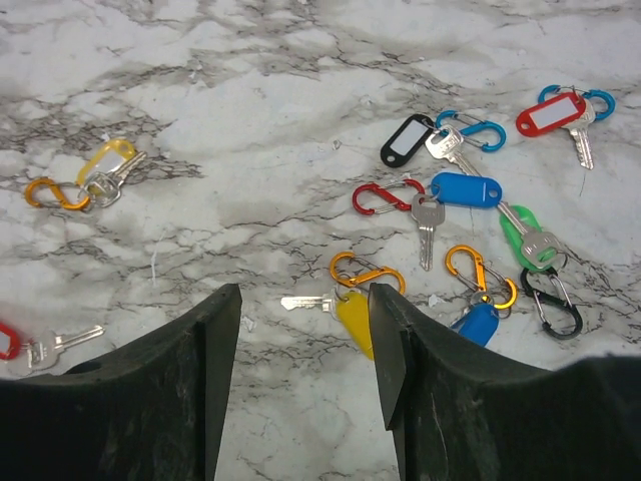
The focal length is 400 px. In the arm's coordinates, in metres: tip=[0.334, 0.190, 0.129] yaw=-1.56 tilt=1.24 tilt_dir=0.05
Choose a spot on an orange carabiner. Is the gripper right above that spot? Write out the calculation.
Orange carabiner: at (351, 281)
Going straight down, the gripper lands at: (325, 331)
Error right in the image ≈ 0.017 m
Error up in the image ≈ 0.032 m
Image right, in the arm's axes = (cos(yaw), sin(yaw)) = (cos(-1.56), sin(-1.56)) = (0.011, -1.000)
Image up, in the arm's axes = (-sin(yaw), cos(yaw)) = (1.000, 0.011)
Move = error right × image right + error up × image up = 0.017 × (0.011, -1.000) + 0.032 × (1.000, 0.011) = (0.032, -0.017) m
Goal = tip + move = (0.334, 0.190) + (0.032, -0.017) = (0.366, 0.173) m
Length of the move = √(0.032² + (-0.017)²) = 0.036 m
Lined up (within 0.02 m)? 0.036 ≥ 0.02, so no
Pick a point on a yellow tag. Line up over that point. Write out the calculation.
Yellow tag: at (353, 313)
Going straight down, the gripper lands at: (325, 331)
Error right in the image ≈ 0.018 m
Error up in the image ≈ 0.011 m
Image right, in the arm's axes = (cos(yaw), sin(yaw)) = (cos(-1.56), sin(-1.56)) = (0.011, -1.000)
Image up, in the arm's axes = (-sin(yaw), cos(yaw)) = (1.000, 0.011)
Move = error right × image right + error up × image up = 0.018 × (0.011, -1.000) + 0.011 × (1.000, 0.011) = (0.011, -0.018) m
Goal = tip + move = (0.334, 0.190) + (0.011, -0.018) = (0.345, 0.172) m
Length of the move = √(0.011² + (-0.018)²) = 0.021 m
Lined up to begin with (within 0.02 m)? 0.021 ≥ 0.02, so no
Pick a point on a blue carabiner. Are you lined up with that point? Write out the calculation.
Blue carabiner: at (473, 129)
Going straight down, the gripper lands at: (325, 331)
Error right in the image ≈ 0.112 m
Error up in the image ≈ 0.142 m
Image right, in the arm's axes = (cos(yaw), sin(yaw)) = (cos(-1.56), sin(-1.56)) = (0.011, -1.000)
Image up, in the arm's axes = (-sin(yaw), cos(yaw)) = (1.000, 0.011)
Move = error right × image right + error up × image up = 0.112 × (0.011, -1.000) + 0.142 × (1.000, 0.011) = (0.143, -0.110) m
Goal = tip + move = (0.334, 0.190) + (0.143, -0.110) = (0.477, 0.080) m
Length of the move = √(0.143² + (-0.110)²) = 0.180 m
Lined up (within 0.02 m)? 0.180 ≥ 0.02, so no
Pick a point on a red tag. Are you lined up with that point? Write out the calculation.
Red tag: at (553, 114)
Going straight down, the gripper lands at: (325, 331)
Error right in the image ≈ 0.170 m
Error up in the image ≈ 0.150 m
Image right, in the arm's axes = (cos(yaw), sin(yaw)) = (cos(-1.56), sin(-1.56)) = (0.011, -1.000)
Image up, in the arm's axes = (-sin(yaw), cos(yaw)) = (1.000, 0.011)
Move = error right × image right + error up × image up = 0.170 × (0.011, -1.000) + 0.150 × (1.000, 0.011) = (0.152, -0.168) m
Goal = tip + move = (0.334, 0.190) + (0.152, -0.168) = (0.486, 0.022) m
Length of the move = √(0.152² + (-0.168)²) = 0.227 m
Lined up (within 0.02 m)? 0.227 ≥ 0.02, so no
